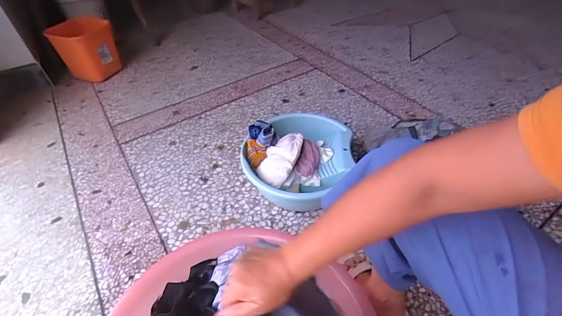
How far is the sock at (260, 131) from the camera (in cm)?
91.1
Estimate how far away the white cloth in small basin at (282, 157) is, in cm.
86.7
